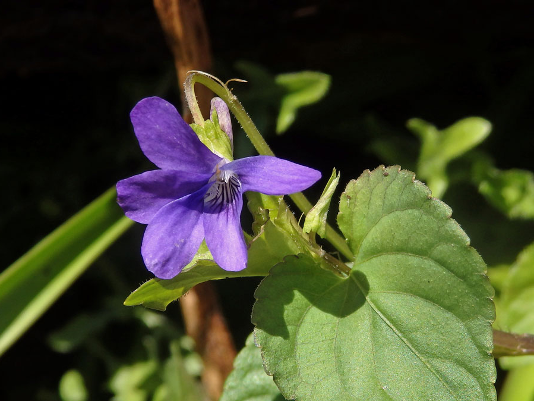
1. How far off is the purple violet flower @ (196, 190) from whoever took this picture? Round it. Use a full sentence.
The purple violet flower @ (196, 190) is at a depth of 11 centimeters.
2. Distance, the purple violet flower @ (196, 190) to the violet petal @ (272, 175)? Round it. Use a full sentence.
The 3D distance between the purple violet flower @ (196, 190) and the violet petal @ (272, 175) comes to 1 centimeter.
3. depth from camera for the green leaflet @ (388, 318)
Round it. Use a full sentence.
The z-distance from the camera to the green leaflet @ (388, 318) is 11 centimeters.
4. How far is the violet petal @ (272, 175) from where the picture was taken? Round it. Use a full sentence.
The violet petal @ (272, 175) lies at roughly 10 centimeters from the camera.
5. Is point (386, 391) less than 20 centimeters from the camera?
Yes.
6. What's the camera depth reading for the green stem @ (253, 139)? Round it. Use a full sentence.
The green stem @ (253, 139) sits 11 centimeters from the camera.
7. What's the depth of point (302, 335) in this frame? Round it. Use a full sentence.
The photo places point (302, 335) at a depth of 11 centimeters.
8. Give the depth of point (287, 182) relative to the camera. Round it. Use a full sentence.
The distance between the lens and point (287, 182) is 10 centimeters.
